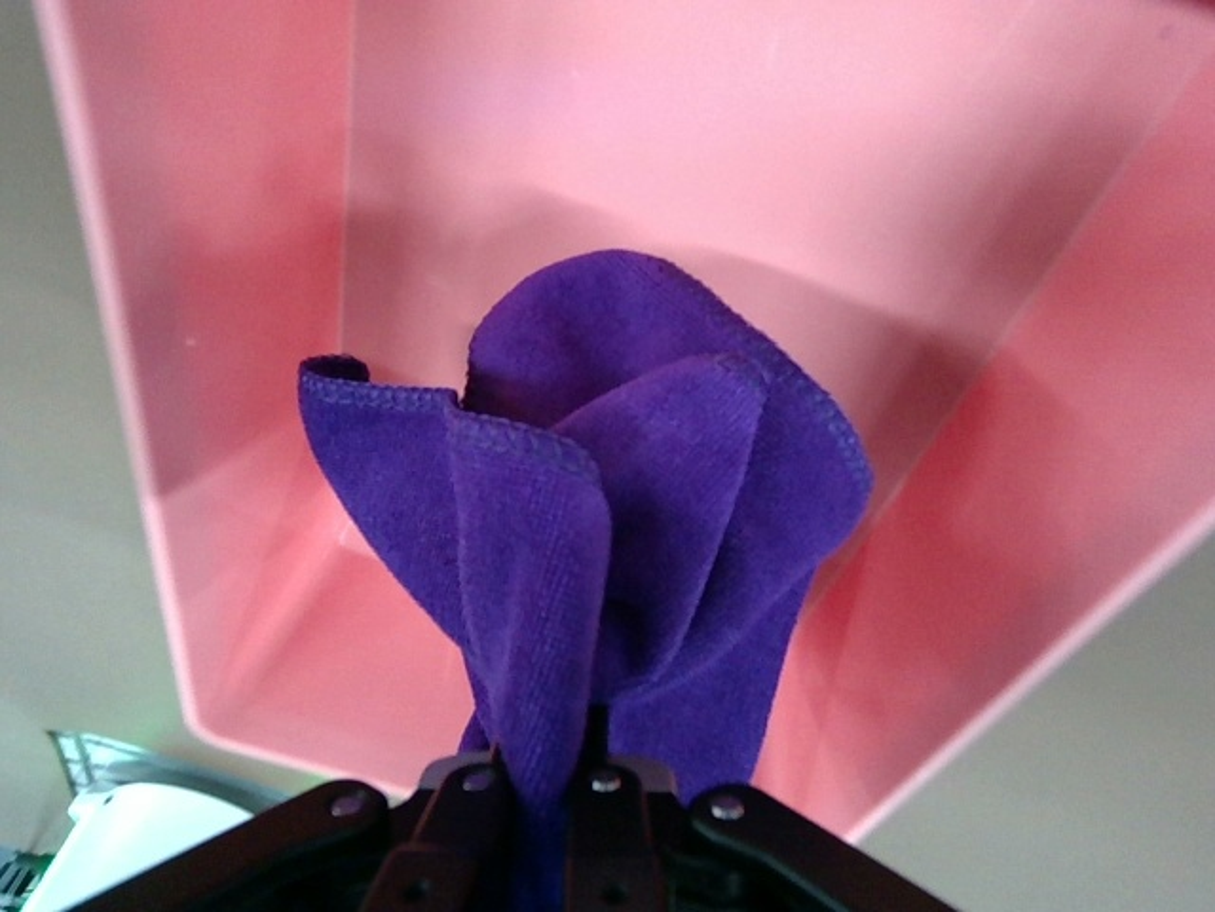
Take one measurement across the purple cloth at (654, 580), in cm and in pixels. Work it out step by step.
Actual size ≈ 14.1 cm
Opposite edges: (507, 294), (751, 769)
Apparent size = √((751 - 507)² + (769 - 294)²) = 534 px
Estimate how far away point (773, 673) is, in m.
0.19
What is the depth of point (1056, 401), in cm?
20.1
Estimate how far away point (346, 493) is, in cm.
16.0
